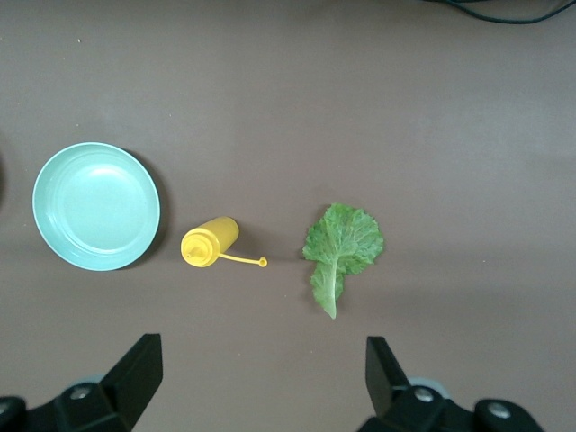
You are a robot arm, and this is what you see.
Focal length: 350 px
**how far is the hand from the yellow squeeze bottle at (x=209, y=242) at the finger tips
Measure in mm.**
I estimate 259 millimetres.

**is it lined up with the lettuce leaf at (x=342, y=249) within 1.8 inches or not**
No

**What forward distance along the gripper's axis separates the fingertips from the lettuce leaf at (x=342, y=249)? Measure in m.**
Roughly 0.368 metres.

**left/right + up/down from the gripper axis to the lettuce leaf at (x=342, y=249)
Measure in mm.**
The gripper should go 94 millimetres right and 32 millimetres down.

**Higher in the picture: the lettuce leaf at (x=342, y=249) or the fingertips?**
In the picture, the lettuce leaf at (x=342, y=249) appears higher than the fingertips.

